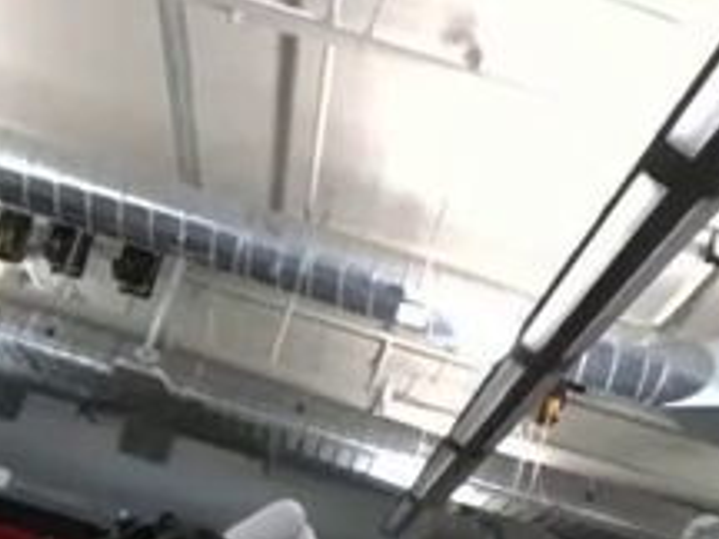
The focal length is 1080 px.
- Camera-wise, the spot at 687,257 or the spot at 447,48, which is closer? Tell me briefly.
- The spot at 447,48 is closest.
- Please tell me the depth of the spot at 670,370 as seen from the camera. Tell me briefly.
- Roughly 3.65 meters from the viewpoint.
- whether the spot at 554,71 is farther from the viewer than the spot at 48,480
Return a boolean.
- False
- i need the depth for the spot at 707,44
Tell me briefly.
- Roughly 2.73 meters from the viewpoint.
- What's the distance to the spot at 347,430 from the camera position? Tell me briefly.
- 4.75 meters, roughly.
